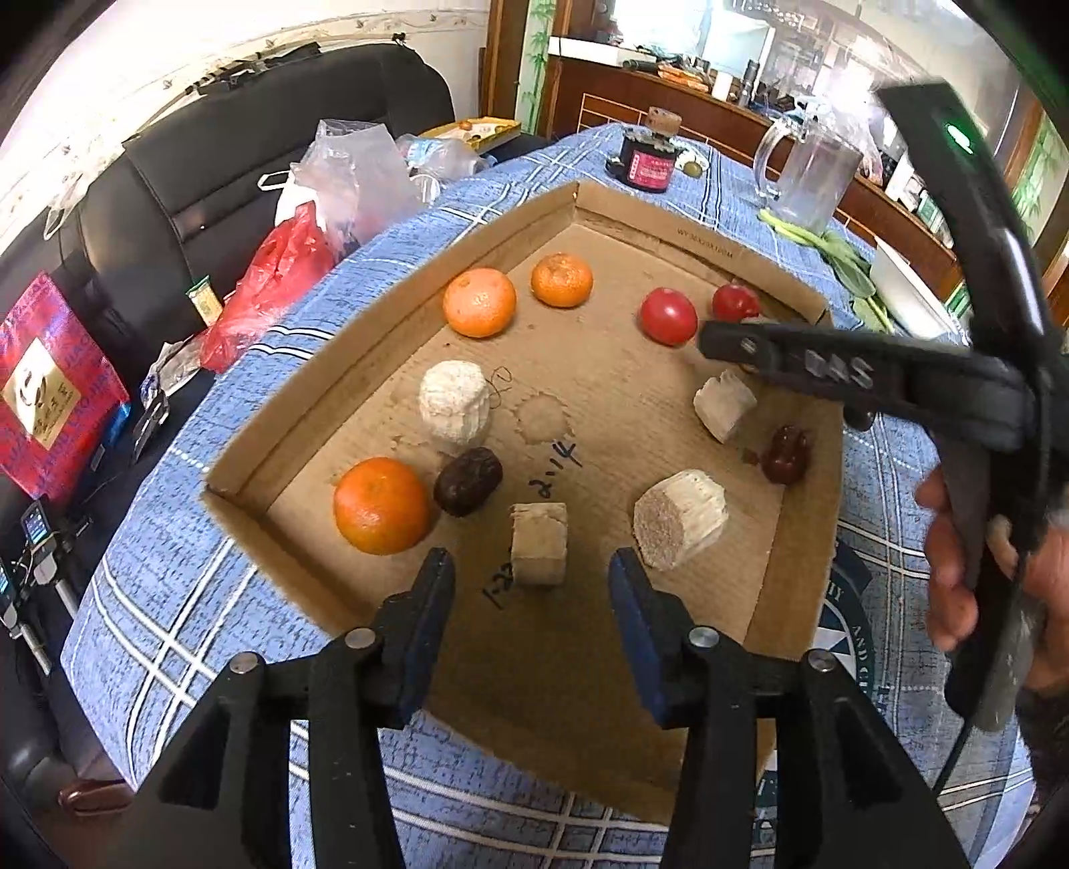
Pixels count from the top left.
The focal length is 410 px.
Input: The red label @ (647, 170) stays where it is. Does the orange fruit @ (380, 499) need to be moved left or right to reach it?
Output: right
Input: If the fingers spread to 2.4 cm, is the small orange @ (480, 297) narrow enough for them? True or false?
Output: False.
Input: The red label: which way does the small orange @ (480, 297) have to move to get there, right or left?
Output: right
